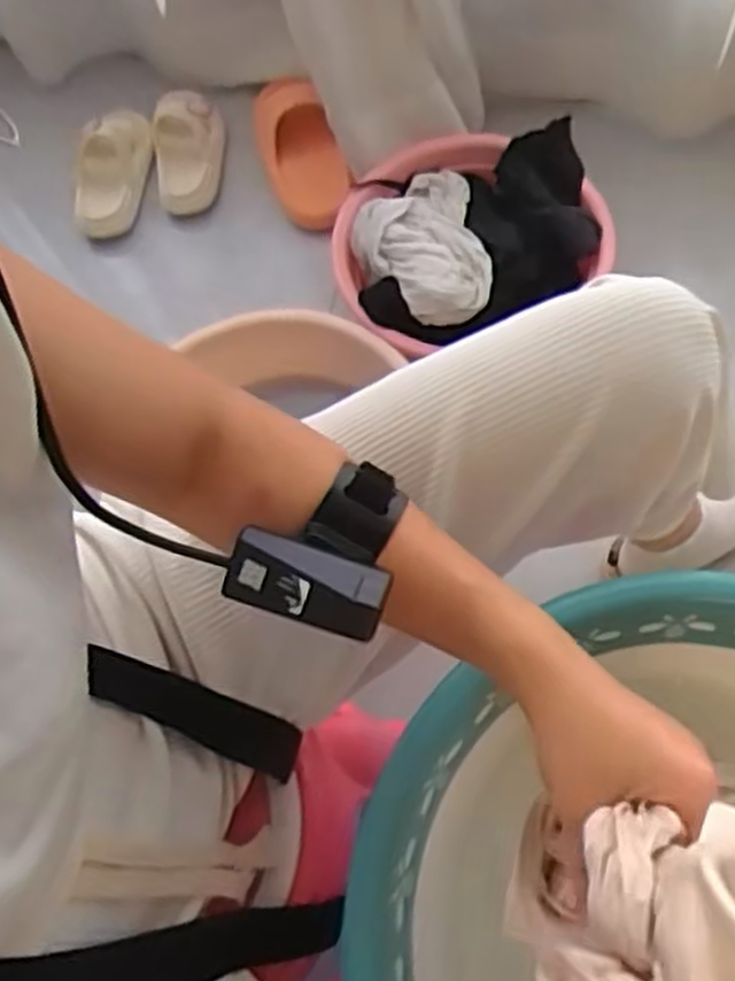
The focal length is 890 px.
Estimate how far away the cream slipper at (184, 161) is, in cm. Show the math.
Edges: (186, 90), (194, 216)
True span parallel to the image plane ≈ 16.2 cm
Span in pixels = √((194 - 186)² + (216 - 90)²) = 126 px
Distance from the camera = focal length · true span / span in pixels = 890 · 16.2 / 126 = 114.4 cm
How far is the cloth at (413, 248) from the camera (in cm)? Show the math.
Edges: (424, 172), (423, 325)
True span parallel to the image plane ≈ 16.2 cm
Span in pixels = √((424 - 423)² + (325 - 172)²) = 153 px
Distance from the camera = focal length · true span / span in pixels = 890 · 16.2 / 153 = 94.2 cm
